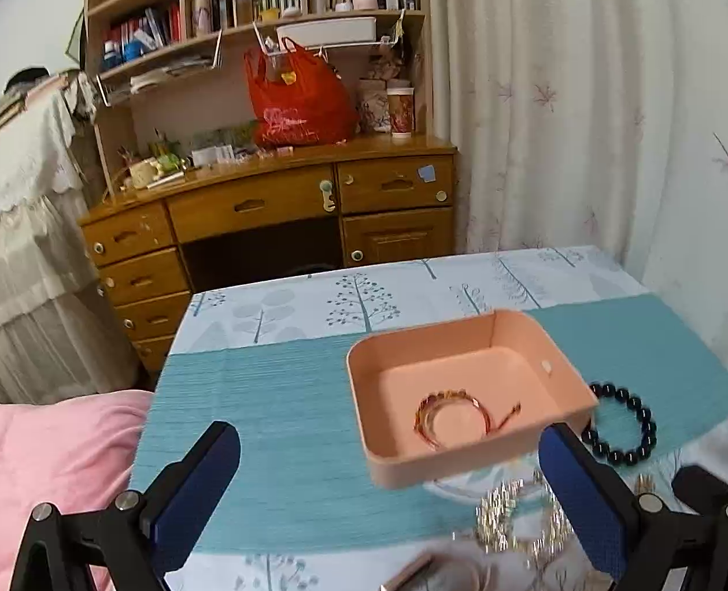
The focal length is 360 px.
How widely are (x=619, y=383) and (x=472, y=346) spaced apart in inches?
6.41

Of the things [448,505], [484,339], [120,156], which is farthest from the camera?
[120,156]

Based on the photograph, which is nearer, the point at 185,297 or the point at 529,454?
the point at 529,454

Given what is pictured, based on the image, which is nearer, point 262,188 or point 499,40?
point 499,40

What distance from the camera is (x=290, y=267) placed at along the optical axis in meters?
1.084

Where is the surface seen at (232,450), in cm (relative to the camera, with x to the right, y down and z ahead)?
(-4.3, 4.9, 10.1)

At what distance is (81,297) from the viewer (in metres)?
0.943

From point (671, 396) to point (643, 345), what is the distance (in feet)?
0.266

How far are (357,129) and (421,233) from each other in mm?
482

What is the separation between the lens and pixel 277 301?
453 millimetres

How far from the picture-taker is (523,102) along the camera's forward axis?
0.580 metres

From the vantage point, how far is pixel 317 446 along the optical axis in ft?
0.887

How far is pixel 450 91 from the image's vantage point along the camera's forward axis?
0.902 meters

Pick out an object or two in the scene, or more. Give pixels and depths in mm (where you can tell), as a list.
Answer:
- pink tray [561,364]: 261 mm
- red-gold bracelet [449,416]
- teal runner [272,424]: 291 mm
- sparkly silver bracelet [515,514]
- black bead bracelet [628,424]
- wooden desk [272,205]: 951 mm

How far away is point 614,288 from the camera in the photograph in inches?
16.49

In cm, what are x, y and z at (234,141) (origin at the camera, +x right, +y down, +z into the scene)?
(-53.4, -63.8, 129.8)

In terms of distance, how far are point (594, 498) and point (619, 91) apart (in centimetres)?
60.9

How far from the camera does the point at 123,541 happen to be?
0.157 feet
